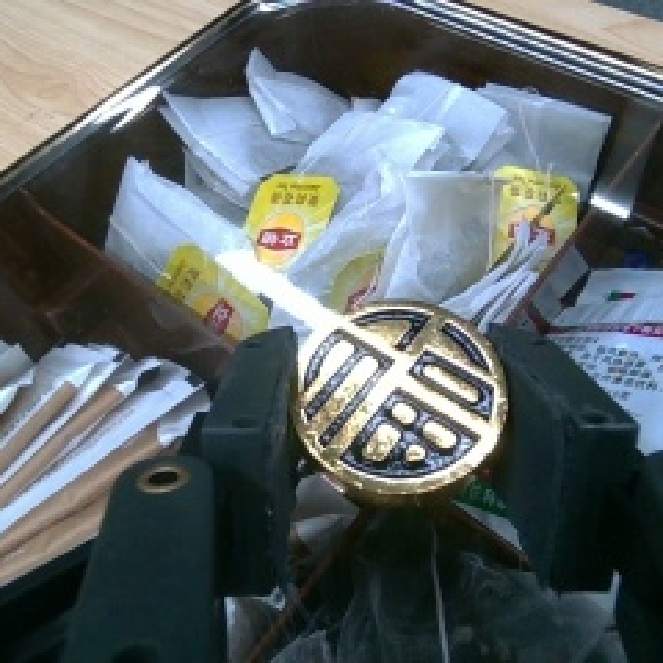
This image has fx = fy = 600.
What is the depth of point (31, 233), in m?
0.165
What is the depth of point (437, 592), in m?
0.101
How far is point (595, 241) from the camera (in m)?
0.171
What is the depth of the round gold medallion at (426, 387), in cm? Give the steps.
Physical size ≈ 3.1 cm
Endpoints: (306, 448), (496, 353)
Size in the image = √((496 - 306)² + (448 - 353)²) = 212 px
Depth = focal length × physical size / size in the image = 600 × 3.1 / 212 = 8.8 cm
